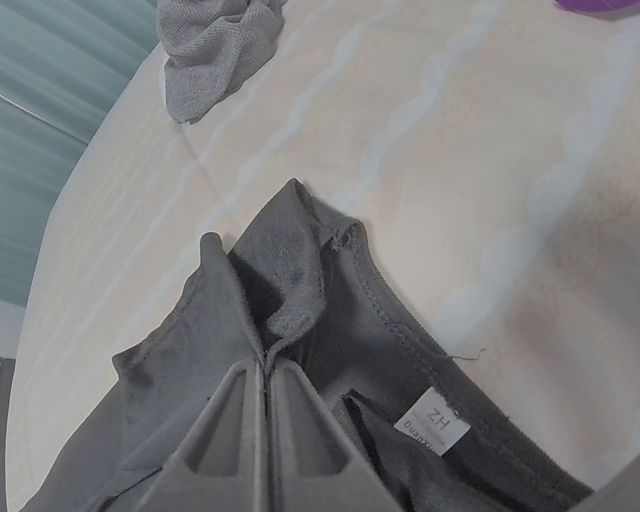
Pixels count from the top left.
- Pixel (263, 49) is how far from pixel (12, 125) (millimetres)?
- 1664 mm.
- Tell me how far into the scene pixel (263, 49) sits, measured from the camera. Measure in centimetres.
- 22.1 cm.
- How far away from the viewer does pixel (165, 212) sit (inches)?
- 9.7 in.
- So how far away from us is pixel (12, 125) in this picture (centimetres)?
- 84.5 cm.
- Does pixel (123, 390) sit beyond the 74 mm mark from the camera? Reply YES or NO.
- YES.
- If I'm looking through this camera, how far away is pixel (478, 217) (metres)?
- 0.108 m.
